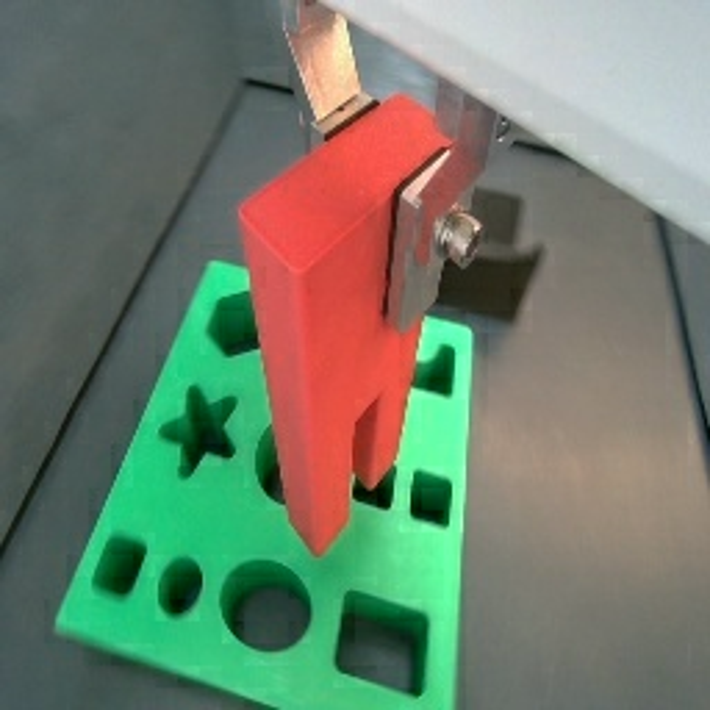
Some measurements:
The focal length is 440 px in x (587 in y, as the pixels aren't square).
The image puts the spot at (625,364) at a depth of 415 millimeters.
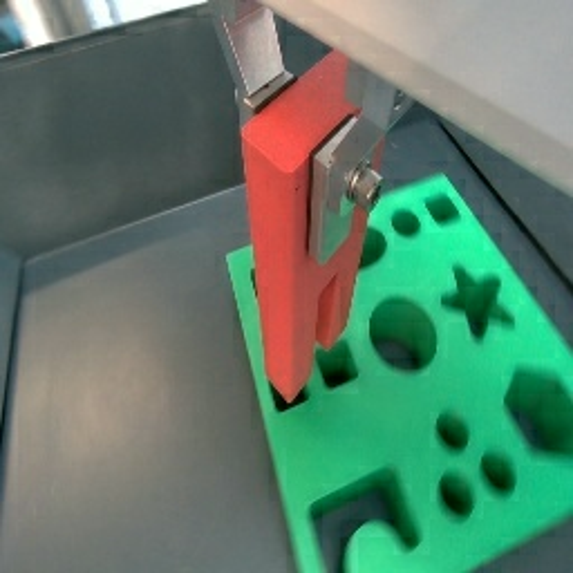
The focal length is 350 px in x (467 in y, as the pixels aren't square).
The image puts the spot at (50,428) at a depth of 306 millimeters.
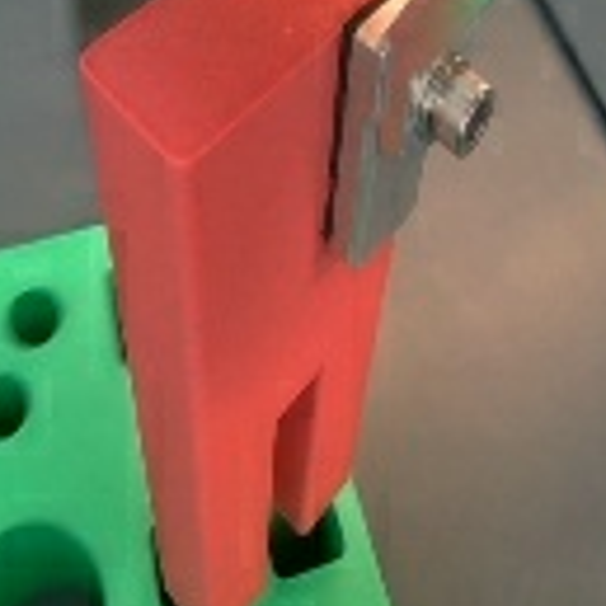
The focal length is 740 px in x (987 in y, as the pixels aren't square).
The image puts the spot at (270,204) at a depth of 135 millimeters.
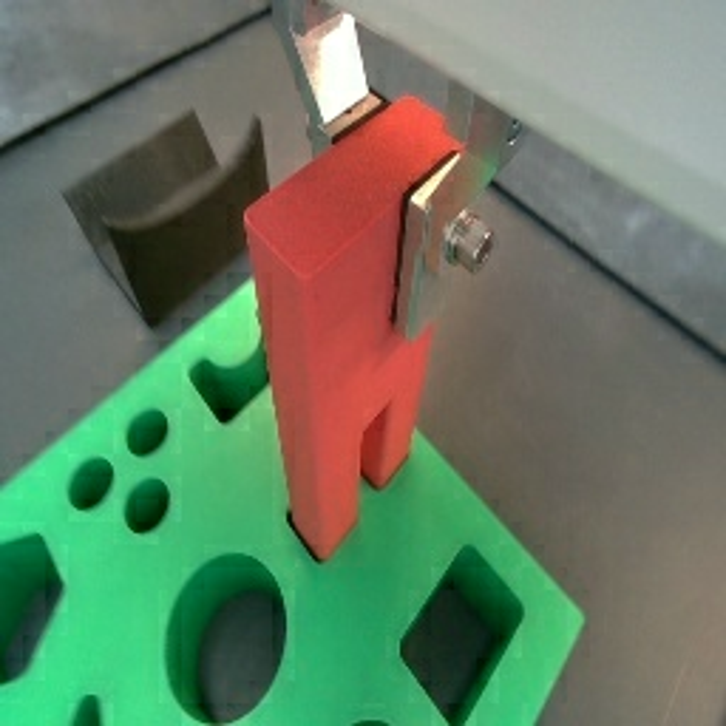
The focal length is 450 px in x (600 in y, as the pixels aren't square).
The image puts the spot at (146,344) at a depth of 321 millimeters.
